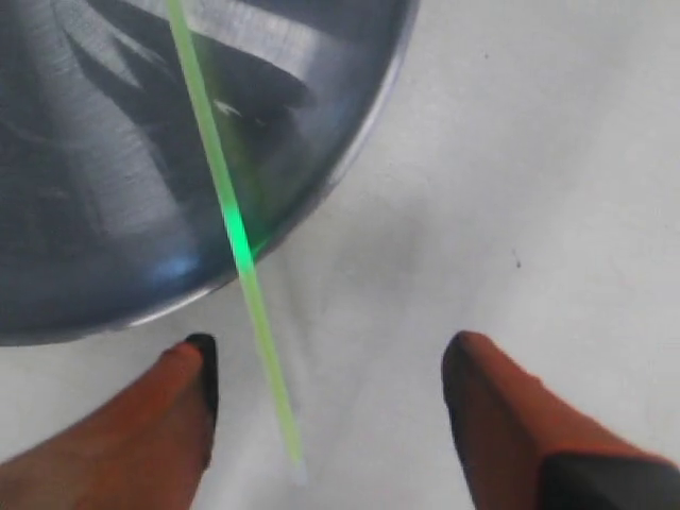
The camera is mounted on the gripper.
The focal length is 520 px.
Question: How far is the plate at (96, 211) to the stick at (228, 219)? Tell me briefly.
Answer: The real-world distance between the plate at (96, 211) and the stick at (228, 219) is approximately 1.7 inches.

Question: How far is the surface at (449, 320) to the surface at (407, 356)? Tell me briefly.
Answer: The real-world distance between the surface at (449, 320) and the surface at (407, 356) is approximately 0.8 inches.

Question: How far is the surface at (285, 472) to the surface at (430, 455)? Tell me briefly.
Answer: The real-world distance between the surface at (285, 472) and the surface at (430, 455) is approximately 2.1 inches.

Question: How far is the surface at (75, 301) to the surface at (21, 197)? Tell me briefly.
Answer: The real-world distance between the surface at (75, 301) and the surface at (21, 197) is approximately 1.5 inches.

